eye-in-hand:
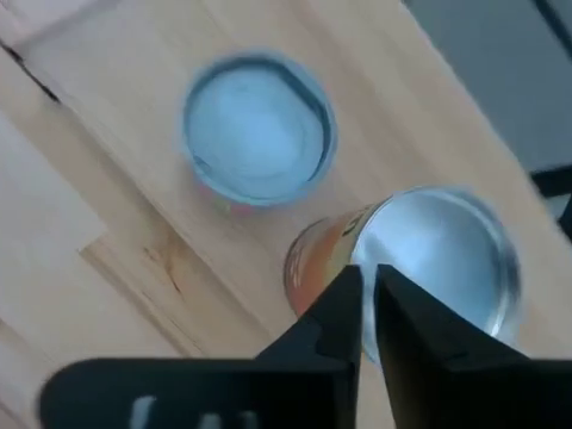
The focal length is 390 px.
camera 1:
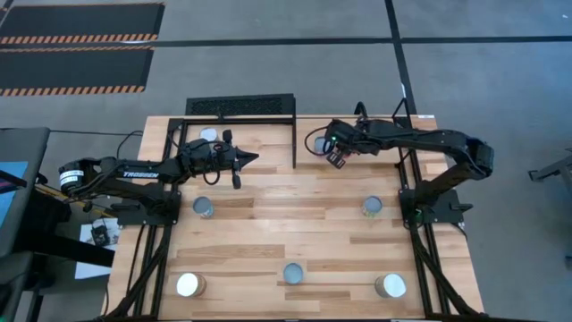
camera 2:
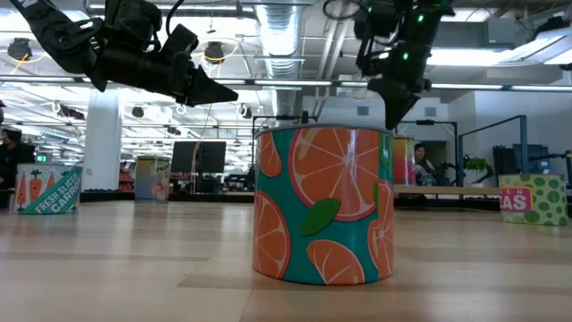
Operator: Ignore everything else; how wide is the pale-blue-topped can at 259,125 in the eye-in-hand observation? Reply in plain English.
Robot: roughly 6.0 centimeters
